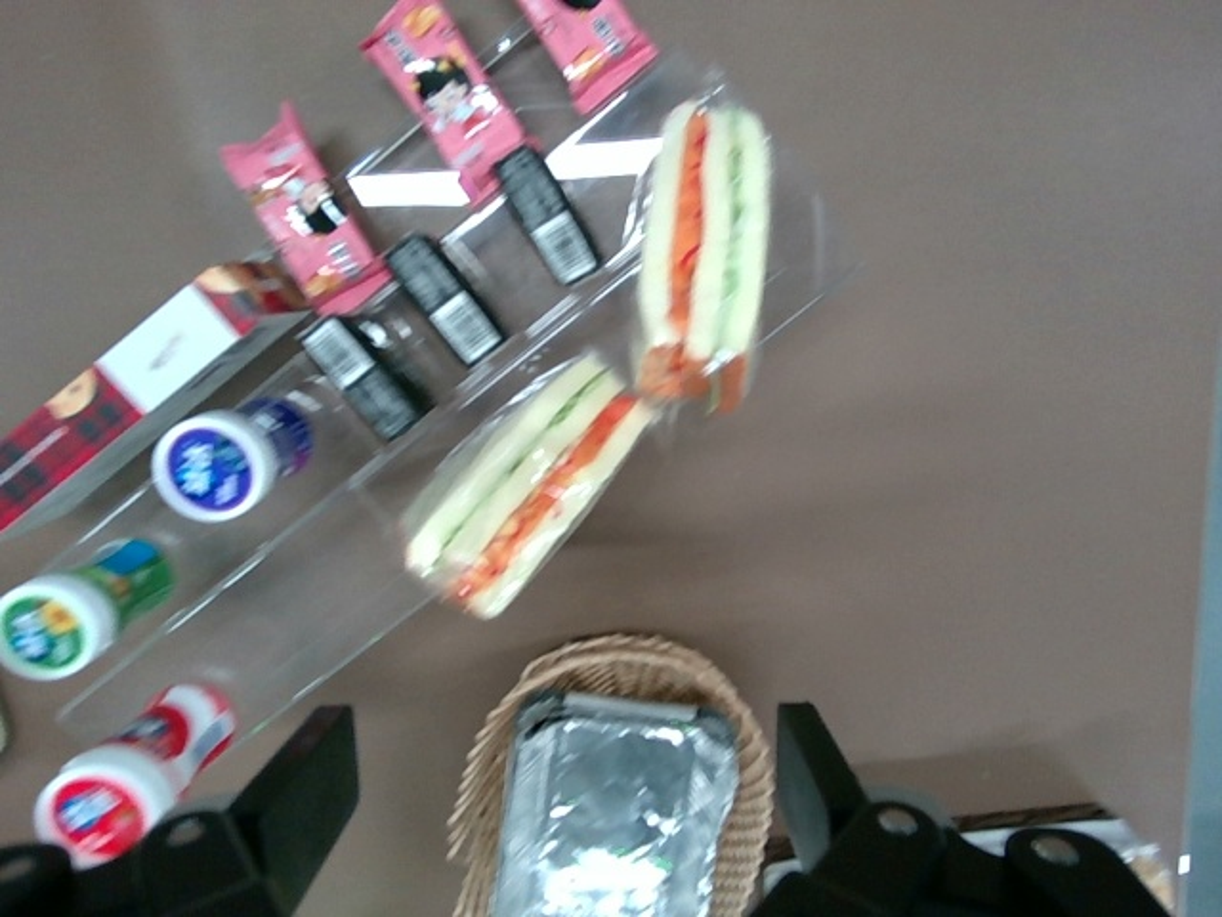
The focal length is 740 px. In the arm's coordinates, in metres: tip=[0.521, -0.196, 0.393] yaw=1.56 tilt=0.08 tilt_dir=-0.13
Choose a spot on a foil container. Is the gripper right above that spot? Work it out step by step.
Foil container: pixel (615, 801)
Going straight down, the gripper lands at: (605, 480)
Offset right in the picture: about -0.003 m
Offset up in the picture: about -0.270 m
Picture right, in the arm's axes = (cos(yaw), sin(yaw)) = (cos(1.56), sin(1.56)) = (0.011, 1.000)
Picture up, in the arm's axes = (-sin(yaw), cos(yaw)) = (-1.000, 0.011)
Move = offset right * picture right + offset up * picture up = -0.003 * (0.011, 1.000) + (-0.270) * (-1.000, 0.011) = (0.270, -0.006) m
New position = tip + move = (0.521, -0.196) + (0.270, -0.006) = (0.791, -0.202) m
Distance to move = sqrt(0.270^2 + (-0.006)^2) = 0.270 m
Lined up (within 0.02 m)? 0.270 >= 0.02, so no
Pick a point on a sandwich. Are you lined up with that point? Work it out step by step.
Sandwich: pixel (707, 249)
Going straight down, the gripper lands at: (605, 480)
Offset right in the picture: about 0.047 m
Offset up in the picture: about 0.105 m
Picture right, in the arm's axes = (cos(yaw), sin(yaw)) = (cos(1.56), sin(1.56)) = (0.011, 1.000)
Picture up, in the arm's axes = (-sin(yaw), cos(yaw)) = (-1.000, 0.011)
Move = offset right * picture right + offset up * picture up = 0.047 * (0.011, 1.000) + 0.105 * (-1.000, 0.011) = (-0.104, 0.048) m
New position = tip + move = (0.521, -0.196) + (-0.104, 0.048) = (0.417, -0.148) m
Distance to move = sqrt((-0.104)^2 + 0.048^2) = 0.115 m
Lined up (within 0.02 m)? 0.115 >= 0.02, so no
